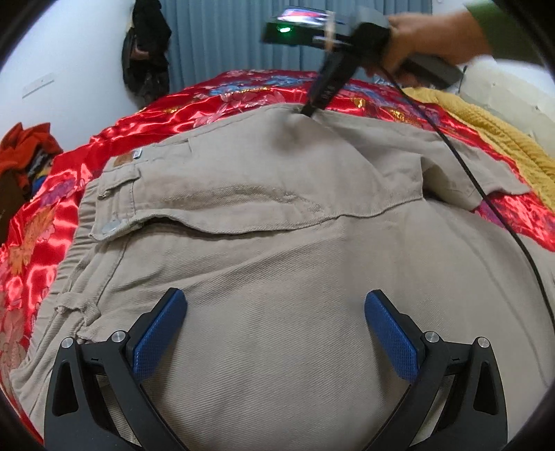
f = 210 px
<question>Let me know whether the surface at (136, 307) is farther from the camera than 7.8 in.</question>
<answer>No.</answer>
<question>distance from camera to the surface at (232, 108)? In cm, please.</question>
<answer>36.4</answer>
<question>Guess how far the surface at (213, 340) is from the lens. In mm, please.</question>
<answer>88</answer>
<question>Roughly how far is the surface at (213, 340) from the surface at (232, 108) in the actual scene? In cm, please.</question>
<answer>40.3</answer>
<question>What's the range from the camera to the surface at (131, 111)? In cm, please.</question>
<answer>183.6</answer>
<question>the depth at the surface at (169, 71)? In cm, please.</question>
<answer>192.0</answer>
